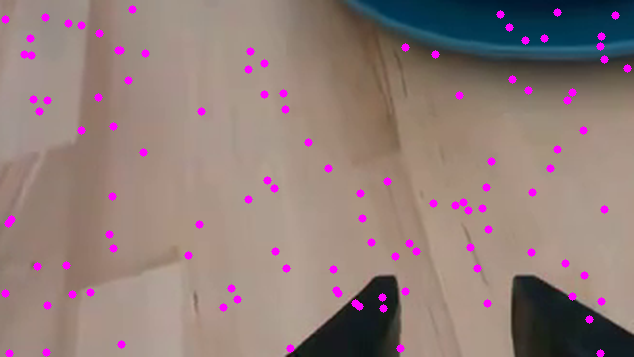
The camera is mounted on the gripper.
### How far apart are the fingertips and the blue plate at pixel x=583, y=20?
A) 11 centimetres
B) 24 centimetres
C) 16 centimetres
C

